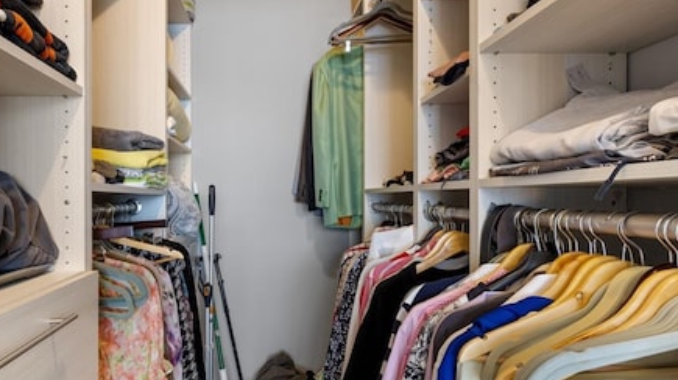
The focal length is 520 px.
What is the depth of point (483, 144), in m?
0.998
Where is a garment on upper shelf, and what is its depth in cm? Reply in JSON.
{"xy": [594, 122], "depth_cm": 77.9}
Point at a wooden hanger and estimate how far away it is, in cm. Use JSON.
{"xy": [557, 315], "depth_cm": 70.9}
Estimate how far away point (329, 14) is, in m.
2.021
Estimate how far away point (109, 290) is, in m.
1.007
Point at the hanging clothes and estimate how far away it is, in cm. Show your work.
Position in the image: (339, 136)
Opposite edges: (339, 49), (339, 228)
Apparent size = 228 - 49 = 179 px
True size: about 63.7 cm
Distance from the camera = focal length * true size / apparent size = 520 * 63.7 / 179 = 185.1 cm
